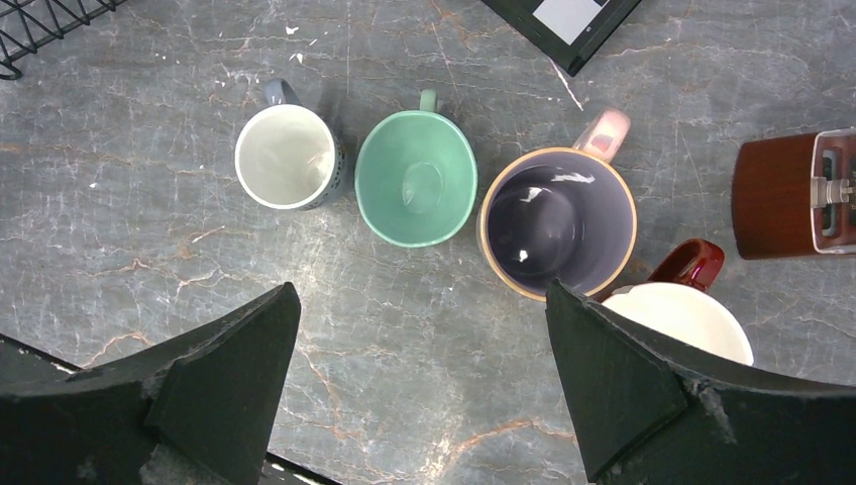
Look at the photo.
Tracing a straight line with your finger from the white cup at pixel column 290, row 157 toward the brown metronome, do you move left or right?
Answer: right
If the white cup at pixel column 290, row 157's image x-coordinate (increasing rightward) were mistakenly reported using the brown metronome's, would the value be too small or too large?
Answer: too large
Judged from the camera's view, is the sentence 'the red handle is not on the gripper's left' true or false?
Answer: true
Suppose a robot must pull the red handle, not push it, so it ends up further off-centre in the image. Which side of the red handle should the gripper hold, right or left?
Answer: right
